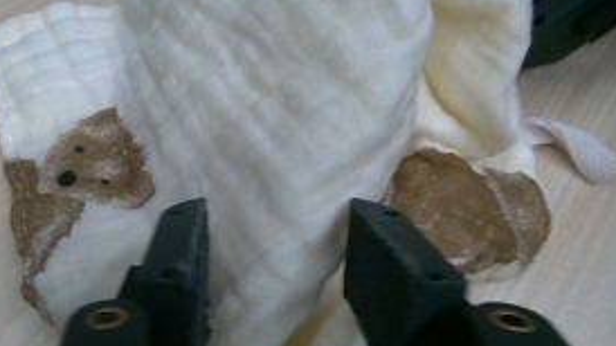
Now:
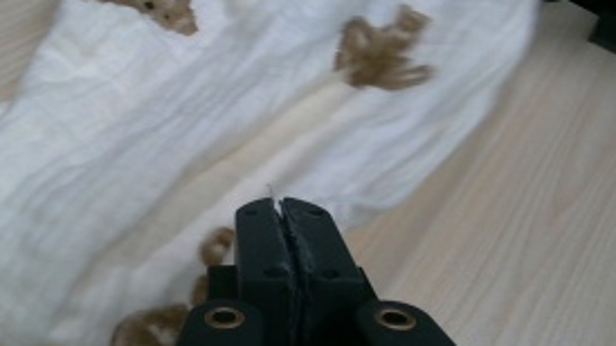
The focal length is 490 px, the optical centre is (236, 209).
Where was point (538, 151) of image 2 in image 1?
out of view
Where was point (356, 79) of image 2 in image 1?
hidden
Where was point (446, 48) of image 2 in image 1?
moved
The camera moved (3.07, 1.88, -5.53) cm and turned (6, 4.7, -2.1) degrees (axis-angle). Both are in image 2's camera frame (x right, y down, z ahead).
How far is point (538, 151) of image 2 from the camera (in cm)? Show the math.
Same point in image 1: out of view, so can't triangulate
Depth by eye ≈ 24.5 cm
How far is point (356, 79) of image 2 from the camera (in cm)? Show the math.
Same point in image 1: hidden, so can't triangulate
Depth by eye ≈ 25.3 cm
